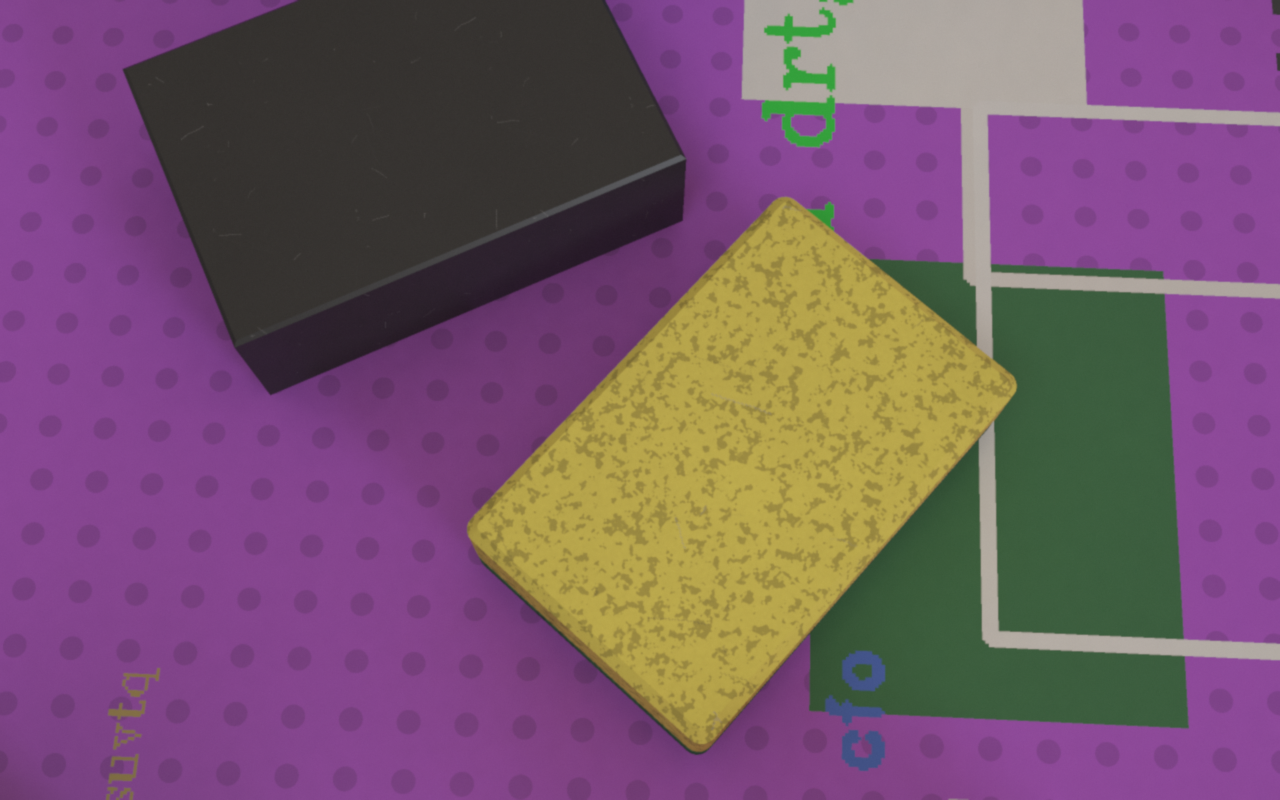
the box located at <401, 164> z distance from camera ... 11 inches
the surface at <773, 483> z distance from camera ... 11 inches
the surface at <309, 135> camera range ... 11 inches
